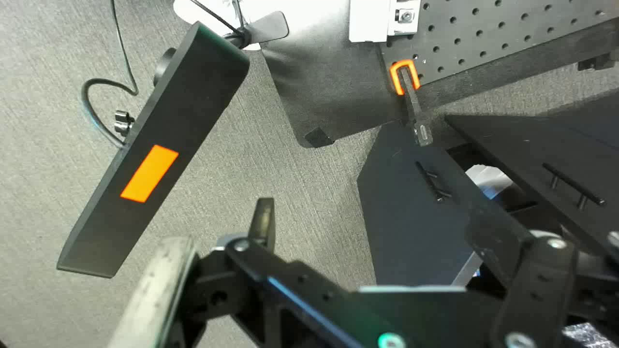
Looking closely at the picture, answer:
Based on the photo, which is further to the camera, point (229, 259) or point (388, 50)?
point (388, 50)

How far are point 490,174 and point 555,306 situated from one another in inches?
36.44

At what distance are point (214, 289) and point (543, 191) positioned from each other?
71.3 cm

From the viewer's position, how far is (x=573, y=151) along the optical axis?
0.82 metres

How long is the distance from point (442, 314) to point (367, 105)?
447 millimetres

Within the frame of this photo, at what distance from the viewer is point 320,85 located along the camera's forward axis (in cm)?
50.1

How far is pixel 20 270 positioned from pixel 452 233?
2.00 m

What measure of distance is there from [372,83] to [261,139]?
2.964 feet

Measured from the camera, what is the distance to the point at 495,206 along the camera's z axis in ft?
0.48

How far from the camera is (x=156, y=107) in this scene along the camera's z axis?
19.4 cm

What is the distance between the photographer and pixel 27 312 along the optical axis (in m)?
1.83

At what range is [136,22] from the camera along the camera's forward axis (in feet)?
3.93

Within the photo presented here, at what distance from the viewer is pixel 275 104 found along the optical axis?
130.1 centimetres

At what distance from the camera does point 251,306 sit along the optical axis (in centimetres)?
11.7

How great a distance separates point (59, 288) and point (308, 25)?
6.309ft

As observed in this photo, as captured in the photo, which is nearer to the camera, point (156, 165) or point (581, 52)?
point (156, 165)

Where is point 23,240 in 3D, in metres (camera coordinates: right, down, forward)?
(-1.311, 0.298, 1.620)

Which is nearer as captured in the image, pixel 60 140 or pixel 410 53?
pixel 410 53

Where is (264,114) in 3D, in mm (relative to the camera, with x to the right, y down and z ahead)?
(-176, -228, 1318)

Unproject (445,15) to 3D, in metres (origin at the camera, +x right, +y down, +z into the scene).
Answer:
(0.168, -0.202, 0.446)

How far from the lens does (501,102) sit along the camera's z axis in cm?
127.8

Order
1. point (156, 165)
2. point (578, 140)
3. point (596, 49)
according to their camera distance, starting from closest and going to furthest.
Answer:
point (156, 165), point (596, 49), point (578, 140)

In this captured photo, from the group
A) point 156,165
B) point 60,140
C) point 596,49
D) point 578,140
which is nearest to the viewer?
point 156,165
